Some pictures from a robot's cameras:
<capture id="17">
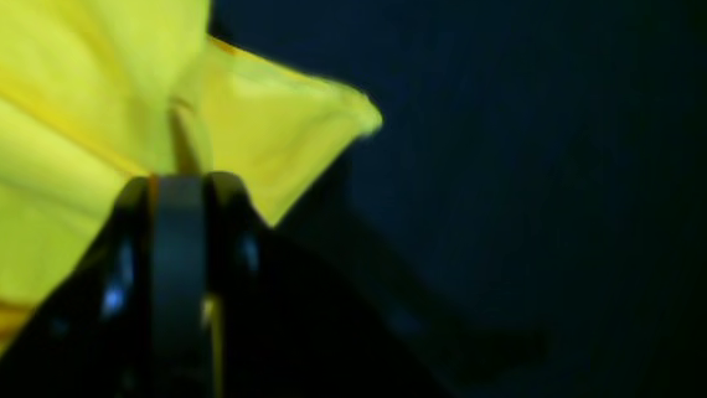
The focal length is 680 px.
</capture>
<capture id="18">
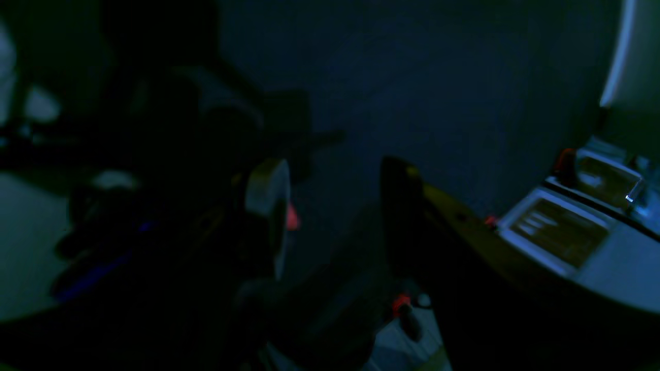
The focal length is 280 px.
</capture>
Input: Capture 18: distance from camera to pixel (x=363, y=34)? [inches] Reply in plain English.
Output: I'd say 7.0 inches.
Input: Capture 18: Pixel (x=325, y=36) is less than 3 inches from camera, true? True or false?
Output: false
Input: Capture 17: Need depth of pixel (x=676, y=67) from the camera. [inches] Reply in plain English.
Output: Maybe 10.3 inches.
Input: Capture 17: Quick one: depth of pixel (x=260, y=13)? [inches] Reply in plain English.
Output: Around 8.3 inches.
